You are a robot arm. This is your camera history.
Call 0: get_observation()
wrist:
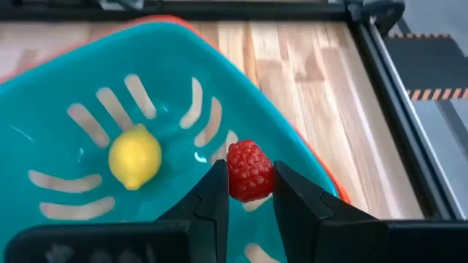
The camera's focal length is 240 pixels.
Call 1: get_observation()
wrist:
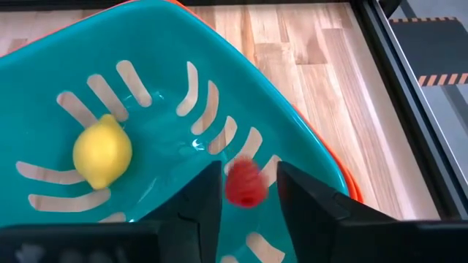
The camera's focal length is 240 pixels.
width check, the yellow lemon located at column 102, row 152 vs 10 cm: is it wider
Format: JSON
{"answer": false}

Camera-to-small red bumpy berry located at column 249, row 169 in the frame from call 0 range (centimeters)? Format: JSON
{"answer_cm": 10.0}

